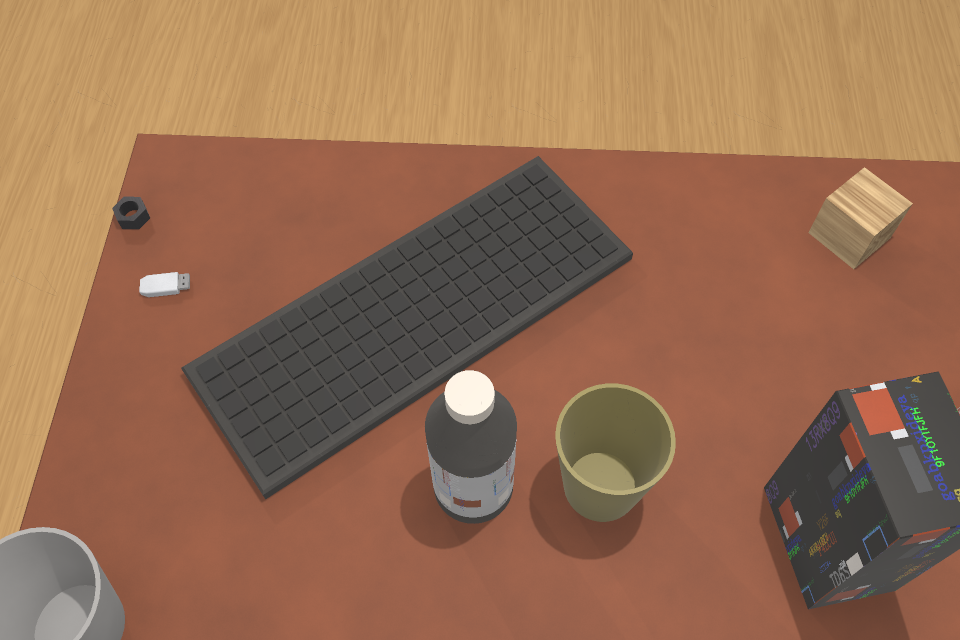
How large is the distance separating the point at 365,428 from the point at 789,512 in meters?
0.314

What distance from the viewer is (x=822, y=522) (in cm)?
61.1

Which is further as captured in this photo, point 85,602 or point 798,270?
point 798,270

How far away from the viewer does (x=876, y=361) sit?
757 millimetres

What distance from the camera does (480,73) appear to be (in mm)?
1735

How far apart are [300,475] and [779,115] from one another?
4.169 feet

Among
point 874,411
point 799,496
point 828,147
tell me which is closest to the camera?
point 874,411

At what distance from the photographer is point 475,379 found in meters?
0.572

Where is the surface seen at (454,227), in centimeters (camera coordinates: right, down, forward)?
(-2.2, -7.9, 80.5)

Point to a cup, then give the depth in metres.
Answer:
[612, 449], 0.709 metres

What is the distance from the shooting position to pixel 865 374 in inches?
29.59

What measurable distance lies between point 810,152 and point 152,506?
51.67 inches

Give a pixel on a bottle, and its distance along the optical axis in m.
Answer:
(471, 448), 0.587 m

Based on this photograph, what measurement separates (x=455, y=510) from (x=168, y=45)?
140.0 cm

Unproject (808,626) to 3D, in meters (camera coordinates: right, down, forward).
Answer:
(0.228, 0.213, 0.656)

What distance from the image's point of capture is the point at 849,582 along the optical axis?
0.600 m

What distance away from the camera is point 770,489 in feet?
2.271

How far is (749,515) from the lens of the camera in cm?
69.6

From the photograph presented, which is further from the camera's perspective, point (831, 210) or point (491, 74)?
point (491, 74)
